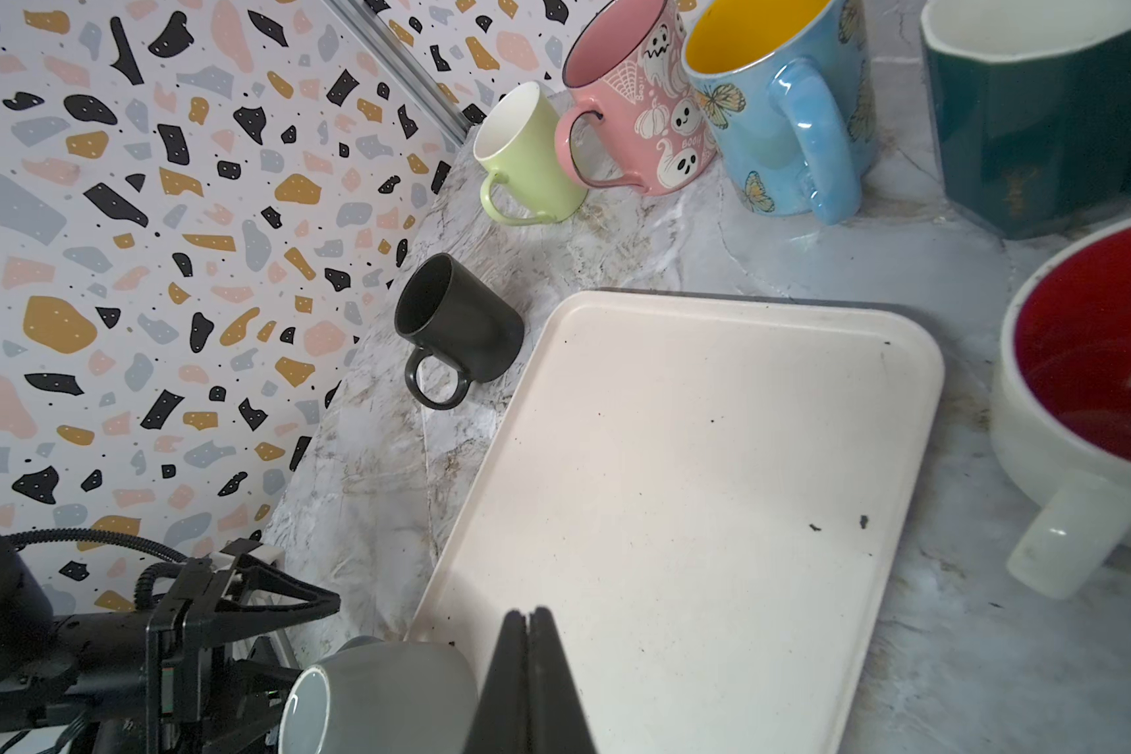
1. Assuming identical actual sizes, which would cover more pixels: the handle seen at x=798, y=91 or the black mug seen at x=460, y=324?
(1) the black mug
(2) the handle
2
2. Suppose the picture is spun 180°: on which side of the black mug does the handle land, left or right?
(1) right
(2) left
2
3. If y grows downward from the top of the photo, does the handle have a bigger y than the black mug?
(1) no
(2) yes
1
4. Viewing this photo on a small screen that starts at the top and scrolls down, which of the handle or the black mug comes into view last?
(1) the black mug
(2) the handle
1
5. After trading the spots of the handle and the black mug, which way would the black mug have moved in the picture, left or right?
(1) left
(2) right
2
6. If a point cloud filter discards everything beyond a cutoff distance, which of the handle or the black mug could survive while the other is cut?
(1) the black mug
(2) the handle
2
